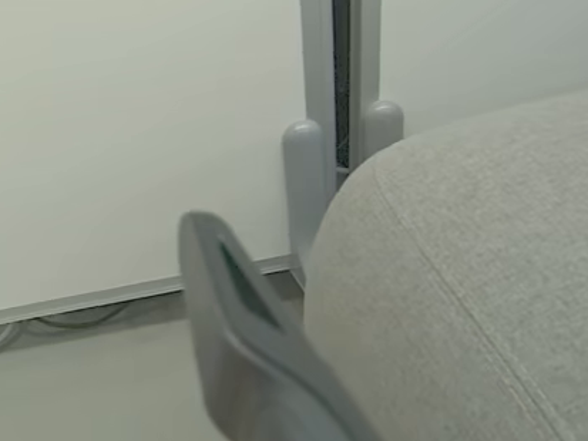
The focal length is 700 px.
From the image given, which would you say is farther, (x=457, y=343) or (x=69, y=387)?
(x=69, y=387)

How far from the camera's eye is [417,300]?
382mm

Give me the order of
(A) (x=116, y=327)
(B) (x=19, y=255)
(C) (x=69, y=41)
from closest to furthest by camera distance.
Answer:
(C) (x=69, y=41) → (B) (x=19, y=255) → (A) (x=116, y=327)

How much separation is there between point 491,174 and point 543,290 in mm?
97

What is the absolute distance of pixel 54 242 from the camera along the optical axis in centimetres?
72.0

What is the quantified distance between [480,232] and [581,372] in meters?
0.096

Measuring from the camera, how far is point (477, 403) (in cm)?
32.6

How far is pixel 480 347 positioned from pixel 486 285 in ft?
0.113

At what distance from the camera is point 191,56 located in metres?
0.664

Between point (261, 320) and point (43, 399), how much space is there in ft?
2.386

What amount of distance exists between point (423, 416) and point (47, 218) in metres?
0.473

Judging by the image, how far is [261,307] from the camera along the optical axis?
0.302 ft

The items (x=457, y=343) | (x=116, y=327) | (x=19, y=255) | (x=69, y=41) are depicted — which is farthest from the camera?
(x=116, y=327)

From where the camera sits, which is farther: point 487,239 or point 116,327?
point 116,327

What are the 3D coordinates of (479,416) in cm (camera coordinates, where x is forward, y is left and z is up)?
(32.3, -7.0, -7.9)

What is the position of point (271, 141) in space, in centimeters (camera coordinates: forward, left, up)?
(74.2, 2.4, 8.1)

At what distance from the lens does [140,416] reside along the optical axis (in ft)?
2.378

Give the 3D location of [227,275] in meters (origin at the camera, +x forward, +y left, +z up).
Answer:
(0.096, 0.009, -0.007)

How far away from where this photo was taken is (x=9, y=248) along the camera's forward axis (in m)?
0.705

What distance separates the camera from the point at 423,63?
75.5 centimetres

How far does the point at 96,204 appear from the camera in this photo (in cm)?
71.2

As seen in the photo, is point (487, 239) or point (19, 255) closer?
point (487, 239)

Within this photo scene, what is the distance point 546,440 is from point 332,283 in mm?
183
